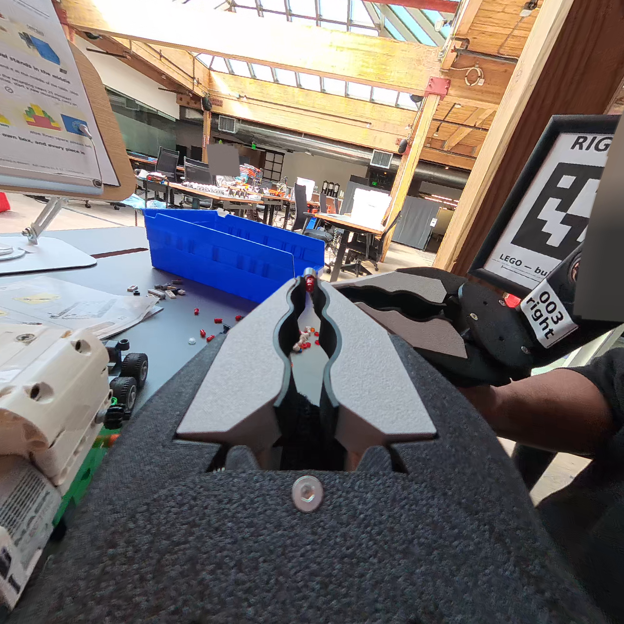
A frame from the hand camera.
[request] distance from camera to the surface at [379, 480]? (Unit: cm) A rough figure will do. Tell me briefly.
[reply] Looking through the camera, the surface at [379, 480] is about 5 cm away.
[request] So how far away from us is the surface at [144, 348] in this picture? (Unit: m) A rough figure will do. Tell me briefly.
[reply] The surface at [144, 348] is at a depth of 0.28 m.
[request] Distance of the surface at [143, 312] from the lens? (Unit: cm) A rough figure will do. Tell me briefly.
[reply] Seen from the camera, the surface at [143, 312] lies at a depth of 34 cm.
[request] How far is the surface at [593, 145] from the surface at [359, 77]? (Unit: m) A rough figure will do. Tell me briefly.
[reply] Measured point to point, the surface at [593, 145] and the surface at [359, 77] are 5.40 m apart.
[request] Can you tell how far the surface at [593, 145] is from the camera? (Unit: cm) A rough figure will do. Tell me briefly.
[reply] The surface at [593, 145] is at a depth of 43 cm.
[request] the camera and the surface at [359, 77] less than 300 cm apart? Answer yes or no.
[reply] No.
